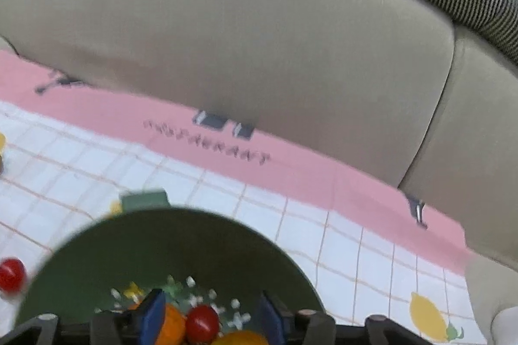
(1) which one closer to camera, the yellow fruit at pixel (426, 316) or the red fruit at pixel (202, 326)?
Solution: Going with the red fruit.
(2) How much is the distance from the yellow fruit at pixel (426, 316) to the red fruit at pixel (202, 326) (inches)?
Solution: approx 10 inches
